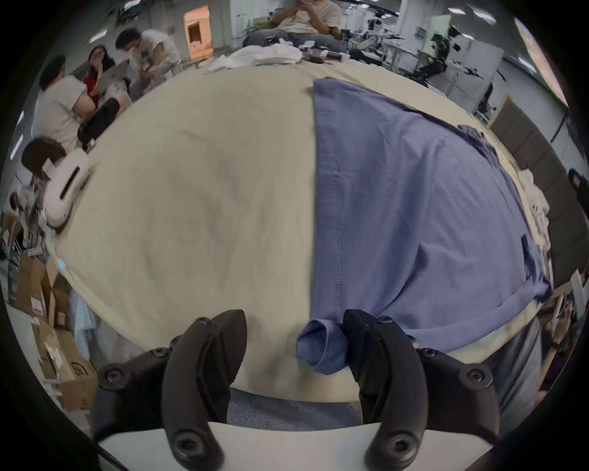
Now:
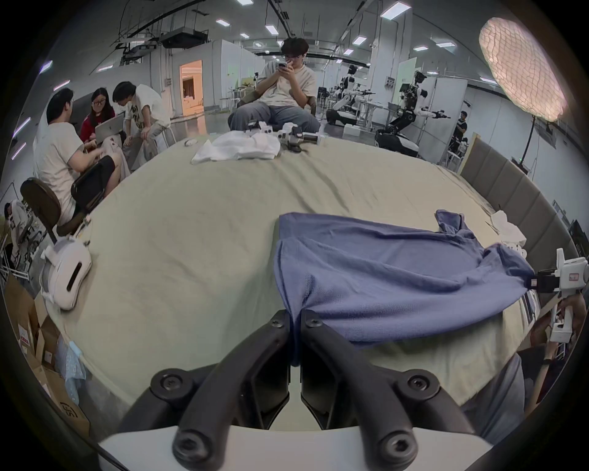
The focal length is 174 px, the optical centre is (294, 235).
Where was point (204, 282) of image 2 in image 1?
[211, 140]
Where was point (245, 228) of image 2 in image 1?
[265, 99]
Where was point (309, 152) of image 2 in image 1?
[333, 65]
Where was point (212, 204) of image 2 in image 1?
[227, 90]
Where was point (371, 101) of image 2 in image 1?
[399, 46]
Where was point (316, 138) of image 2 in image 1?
[340, 56]
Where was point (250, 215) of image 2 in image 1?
[271, 92]
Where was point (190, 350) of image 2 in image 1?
[176, 214]
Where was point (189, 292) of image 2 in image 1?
[190, 152]
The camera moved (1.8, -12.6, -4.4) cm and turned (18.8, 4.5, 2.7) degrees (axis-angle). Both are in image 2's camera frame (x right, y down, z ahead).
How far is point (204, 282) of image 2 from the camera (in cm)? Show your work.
Match in image 1: (211, 140)
Lens distortion: too large to triangulate
Depth by eye ~ 24.8 cm
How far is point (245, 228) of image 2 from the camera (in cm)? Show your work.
Match in image 1: (265, 99)
Lens distortion: too large to triangulate
Depth by eye ~ 33.5 cm
